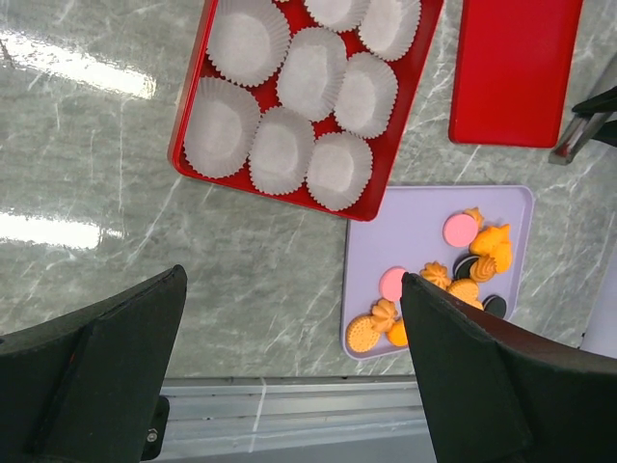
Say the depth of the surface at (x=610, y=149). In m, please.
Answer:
The camera is 0.612 metres from the surface at (x=610, y=149).
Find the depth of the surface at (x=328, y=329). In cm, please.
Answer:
It's roughly 46.2 centimetres from the lens.
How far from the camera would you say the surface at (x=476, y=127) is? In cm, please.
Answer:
Depth: 48.0 centimetres.
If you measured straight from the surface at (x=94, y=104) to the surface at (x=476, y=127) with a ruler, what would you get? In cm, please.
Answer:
Best guess: 43.0 centimetres.
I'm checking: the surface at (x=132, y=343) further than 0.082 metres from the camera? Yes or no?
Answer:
Yes
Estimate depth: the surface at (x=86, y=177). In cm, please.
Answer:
The depth is 32.2 centimetres.
